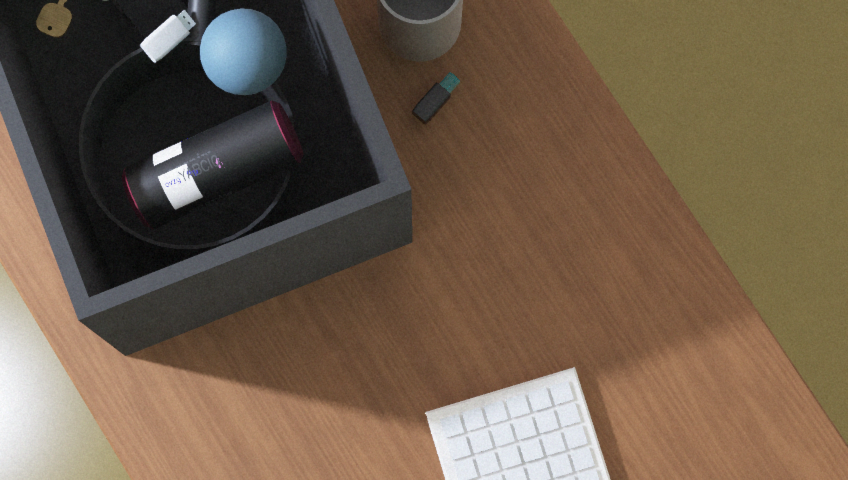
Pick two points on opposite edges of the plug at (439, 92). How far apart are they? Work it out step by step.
Physical size ~ 5.0 cm
Opposite edges: (417, 118), (455, 76)
Size in the image = sqrt((455 - 417)**2 + (118 - 76)**2) = 57 px
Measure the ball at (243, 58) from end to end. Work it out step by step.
Physical size ~ 6.5 cm
Opposite edges: (243, 9), (243, 94)
Size in the image = 94 - 9 = 85 px
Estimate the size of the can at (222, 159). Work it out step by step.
Physical size ~ 13.7 cm
Opposite edges: (130, 202), (293, 128)
Size in the image = sqrt((293 - 130)**2 + (202 - 128)**2) = 179 px
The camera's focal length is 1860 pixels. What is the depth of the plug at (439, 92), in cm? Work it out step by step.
Distance from the camera = focal length * physical size / size in the image = 1860 * 5.0 / 57 = 163.2 cm
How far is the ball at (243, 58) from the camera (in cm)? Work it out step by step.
Distance from the camera = focal length * physical size / size in the image = 1860 * 6.5 / 85 = 142.2 cm
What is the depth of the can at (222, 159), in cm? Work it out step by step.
Distance from the camera = focal length * physical size / size in the image = 1860 * 13.7 / 179 = 142.4 cm
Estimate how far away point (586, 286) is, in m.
1.576
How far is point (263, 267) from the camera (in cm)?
143.0
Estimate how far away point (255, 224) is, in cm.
145.6
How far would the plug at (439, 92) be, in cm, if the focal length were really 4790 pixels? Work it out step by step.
Distance from the camera = focal length * physical size / size in the image = 4790 * 5.0 / 57 = 420.2 cm
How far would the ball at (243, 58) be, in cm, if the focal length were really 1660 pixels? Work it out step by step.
Distance from the camera = focal length * physical size / size in the image = 1660 * 6.5 / 85 = 126.9 cm
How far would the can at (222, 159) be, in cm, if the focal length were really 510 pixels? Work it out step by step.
Distance from the camera = focal length * physical size / size in the image = 510 * 13.7 / 179 = 39.0 cm
